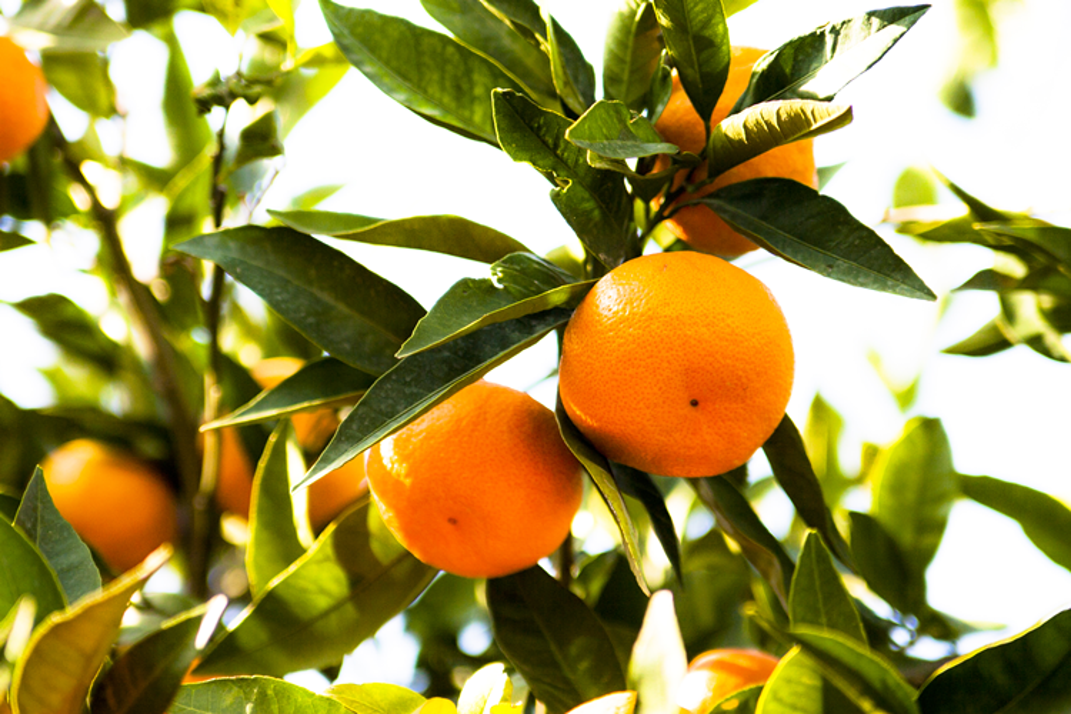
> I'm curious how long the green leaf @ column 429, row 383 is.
about 8.5 cm
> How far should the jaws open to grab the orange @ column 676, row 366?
about 6.4 cm
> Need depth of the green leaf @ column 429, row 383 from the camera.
about 37.7 cm
